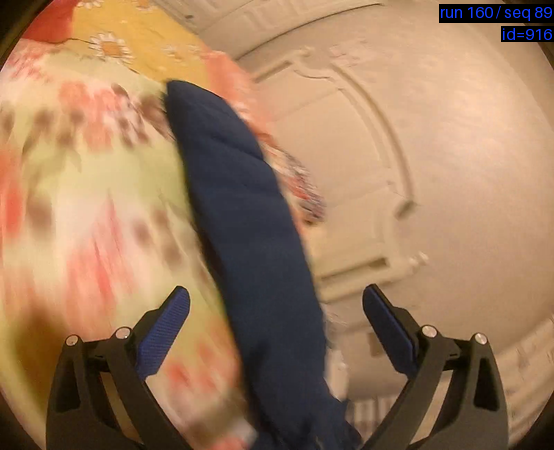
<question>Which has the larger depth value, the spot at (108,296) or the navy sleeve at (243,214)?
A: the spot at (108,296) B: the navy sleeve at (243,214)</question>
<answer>B: the navy sleeve at (243,214)</answer>
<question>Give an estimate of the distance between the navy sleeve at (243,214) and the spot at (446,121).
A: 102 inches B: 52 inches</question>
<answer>B: 52 inches</answer>
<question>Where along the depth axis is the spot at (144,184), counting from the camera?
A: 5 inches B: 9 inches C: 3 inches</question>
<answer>A: 5 inches</answer>
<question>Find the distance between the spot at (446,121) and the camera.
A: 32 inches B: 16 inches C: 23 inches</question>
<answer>A: 32 inches</answer>
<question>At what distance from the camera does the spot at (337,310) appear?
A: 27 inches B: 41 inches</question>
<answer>B: 41 inches</answer>
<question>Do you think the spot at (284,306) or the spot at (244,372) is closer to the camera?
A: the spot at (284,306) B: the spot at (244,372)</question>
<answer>B: the spot at (244,372)</answer>
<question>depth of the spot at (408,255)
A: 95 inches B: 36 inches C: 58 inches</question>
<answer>B: 36 inches</answer>
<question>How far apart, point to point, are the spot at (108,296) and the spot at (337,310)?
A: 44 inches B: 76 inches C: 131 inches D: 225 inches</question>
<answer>A: 44 inches</answer>
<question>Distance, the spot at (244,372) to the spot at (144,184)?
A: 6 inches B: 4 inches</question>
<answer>A: 6 inches</answer>
